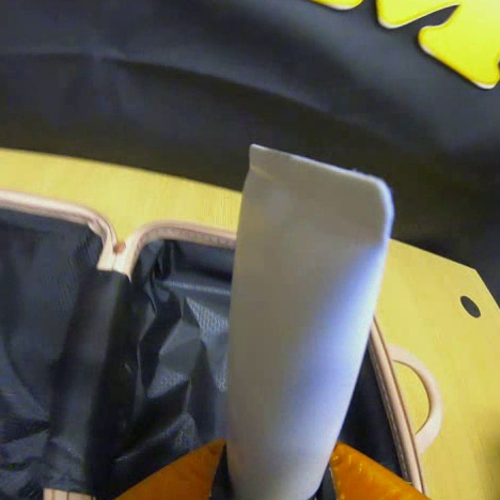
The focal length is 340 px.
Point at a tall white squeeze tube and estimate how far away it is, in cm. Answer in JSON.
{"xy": [316, 216], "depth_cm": 6.2}
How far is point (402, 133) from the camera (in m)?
0.389
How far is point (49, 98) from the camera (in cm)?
28.1
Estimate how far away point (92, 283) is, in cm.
20.7
